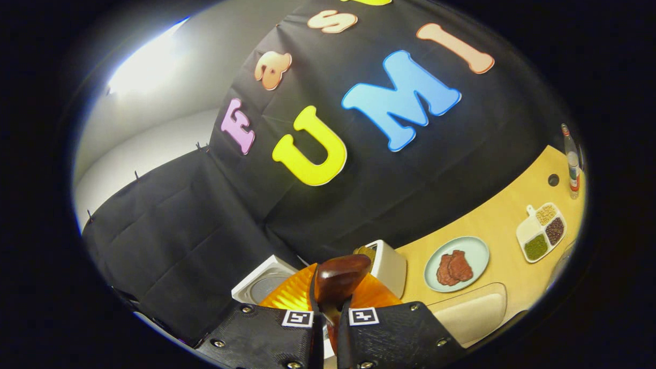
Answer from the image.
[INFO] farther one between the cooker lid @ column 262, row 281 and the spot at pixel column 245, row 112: spot at pixel column 245, row 112
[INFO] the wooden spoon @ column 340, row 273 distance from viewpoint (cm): 6.9
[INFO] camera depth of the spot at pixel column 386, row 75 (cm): 42.7
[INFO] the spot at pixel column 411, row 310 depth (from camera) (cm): 5.2
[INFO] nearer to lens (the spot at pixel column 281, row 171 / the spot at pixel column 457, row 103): spot at pixel column 457, row 103
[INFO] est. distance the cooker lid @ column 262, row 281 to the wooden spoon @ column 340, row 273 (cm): 43.0
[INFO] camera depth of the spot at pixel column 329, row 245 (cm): 76.8
